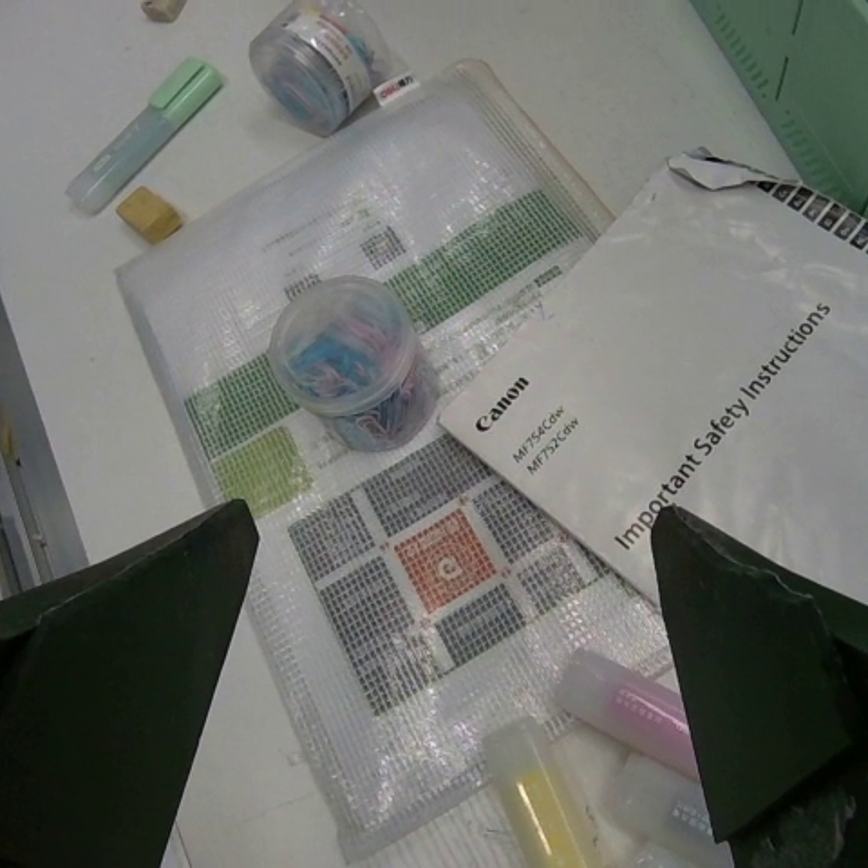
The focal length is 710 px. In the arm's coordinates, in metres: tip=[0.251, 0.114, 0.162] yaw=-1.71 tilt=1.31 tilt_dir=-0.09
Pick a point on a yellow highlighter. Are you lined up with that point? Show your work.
Yellow highlighter: at (547, 818)
Where the gripper would land if lowered vertically: (523, 634)
Offset right in the image ~ 0.008 m
Offset up in the image ~ -0.065 m
Image right, in the arm's axes = (cos(yaw), sin(yaw)) = (cos(-1.71), sin(-1.71)) = (-0.139, -0.990)
Image up, in the arm's axes = (-sin(yaw), cos(yaw)) = (0.990, -0.139)
Move = offset right * image right + offset up * image up = 0.008 * (-0.139, -0.990) + (-0.065) * (0.990, -0.139) = (-0.065, 0.001) m
Goal = tip + move = (0.251, 0.114) + (-0.065, 0.001) = (0.186, 0.115) m
Length of the move = sqrt((-0.065)**2 + 0.001**2) = 0.065 m
Lined up (within 0.02 m)? 0.065 >= 0.02, so no
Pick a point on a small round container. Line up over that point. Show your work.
Small round container: at (346, 353)
Where the gripper would land if lowered vertically: (523, 634)
Offset right in the image ~ -0.066 m
Offset up in the image ~ 0.107 m
Image right, in the arm's axes = (cos(yaw), sin(yaw)) = (cos(-1.71), sin(-1.71)) = (-0.139, -0.990)
Image up, in the arm's axes = (-sin(yaw), cos(yaw)) = (0.990, -0.139)
Move = offset right * image right + offset up * image up = -0.066 * (-0.139, -0.990) + 0.107 * (0.990, -0.139) = (0.115, 0.050) m
Goal = tip + move = (0.251, 0.114) + (0.115, 0.050) = (0.366, 0.164) m
Length of the move = sqrt(0.115**2 + 0.050**2) = 0.125 m
Already lined up (within 0.02 m)? 0.125 >= 0.02, so no
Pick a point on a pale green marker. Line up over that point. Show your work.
Pale green marker: at (194, 82)
Where the gripper would land if lowered vertically: (523, 634)
Offset right in the image ~ -0.194 m
Offset up in the image ~ 0.328 m
Image right, in the arm's axes = (cos(yaw), sin(yaw)) = (cos(-1.71), sin(-1.71)) = (-0.139, -0.990)
Image up, in the arm's axes = (-sin(yaw), cos(yaw)) = (0.990, -0.139)
Move = offset right * image right + offset up * image up = -0.194 * (-0.139, -0.990) + 0.328 * (0.990, -0.139) = (0.352, 0.146) m
Goal = tip + move = (0.251, 0.114) + (0.352, 0.146) = (0.603, 0.260) m
Length of the move = sqrt(0.352**2 + 0.146**2) = 0.381 m
Already lined up (within 0.02 m)? 0.381 >= 0.02, so no
